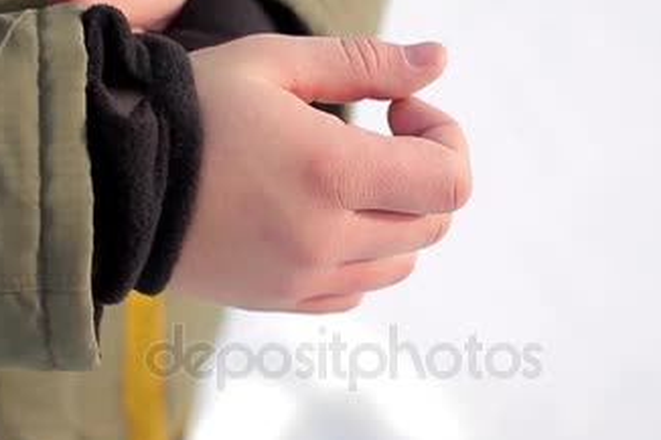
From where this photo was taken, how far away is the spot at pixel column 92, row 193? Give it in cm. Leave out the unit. 47.9
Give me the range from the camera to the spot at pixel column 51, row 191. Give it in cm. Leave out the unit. 47.6
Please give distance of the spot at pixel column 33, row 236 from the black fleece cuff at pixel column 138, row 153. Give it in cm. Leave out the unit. 4.4
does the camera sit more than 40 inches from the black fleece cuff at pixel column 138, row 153 no
